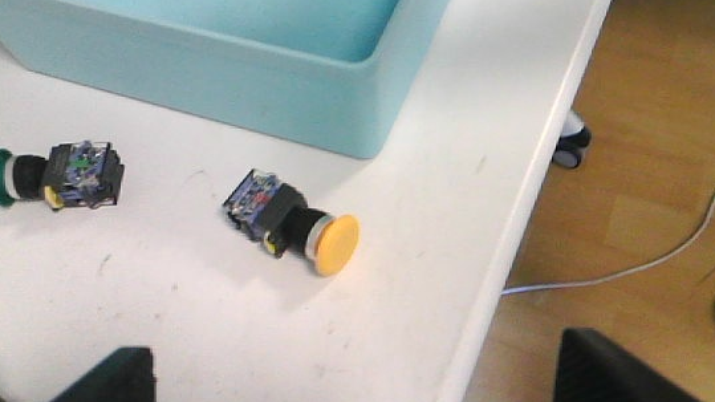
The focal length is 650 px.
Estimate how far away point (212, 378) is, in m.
0.362
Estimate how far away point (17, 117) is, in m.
0.475
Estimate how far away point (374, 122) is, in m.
0.396
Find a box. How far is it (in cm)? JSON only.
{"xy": [280, 17], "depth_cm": 49.8}
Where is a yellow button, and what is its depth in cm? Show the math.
Location: (338, 238)
Edge pixels: (323, 275), (349, 215)
Apparent size = √((349 - 323)² + (275 - 215)²) = 65 px
Actual size ≈ 3.8 cm
Depth = focal length · actual size / apparent size = 650 · 3.8 / 65 = 38.0 cm
